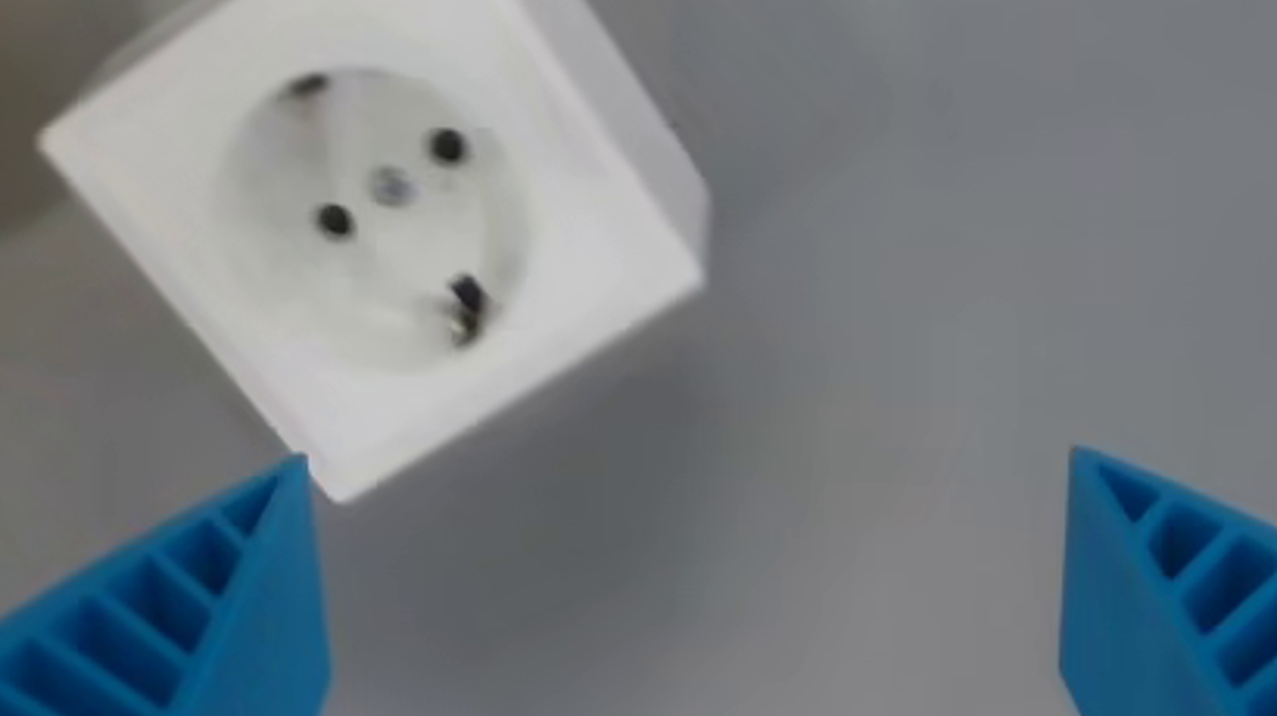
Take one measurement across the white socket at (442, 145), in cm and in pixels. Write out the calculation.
Actual size ≈ 6.9 cm
Opposite edges: (189, 321), (604, 34)
Size in the image = √((604 − 189)² + (321 − 34)²) = 505 px
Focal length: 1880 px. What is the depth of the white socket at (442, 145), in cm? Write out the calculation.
Distance = focal length × actual size / size in the image = 1880 × 6.9 / 505 = 25.7 cm
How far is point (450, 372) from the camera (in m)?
0.246
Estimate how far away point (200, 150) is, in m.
0.234
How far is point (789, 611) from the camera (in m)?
0.318
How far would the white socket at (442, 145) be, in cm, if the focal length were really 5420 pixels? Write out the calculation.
Distance = focal length × actual size / size in the image = 5420 × 6.9 / 505 = 74.1 cm
